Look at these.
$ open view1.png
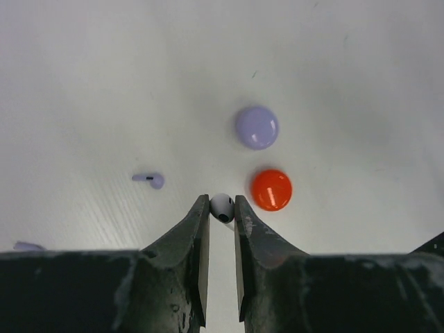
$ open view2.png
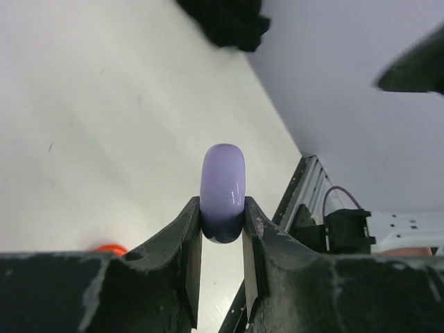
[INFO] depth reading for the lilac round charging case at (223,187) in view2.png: 11.4 cm
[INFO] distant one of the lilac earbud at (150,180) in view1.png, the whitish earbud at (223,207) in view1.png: the lilac earbud
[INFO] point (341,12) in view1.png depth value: 34.8 cm
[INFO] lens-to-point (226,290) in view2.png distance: 39.1 cm
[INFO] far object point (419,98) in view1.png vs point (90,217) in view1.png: point (419,98) in view1.png
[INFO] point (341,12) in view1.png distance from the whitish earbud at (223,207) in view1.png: 34.1 cm
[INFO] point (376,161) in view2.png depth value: 72.0 cm
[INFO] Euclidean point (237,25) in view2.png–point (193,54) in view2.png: 11.6 cm
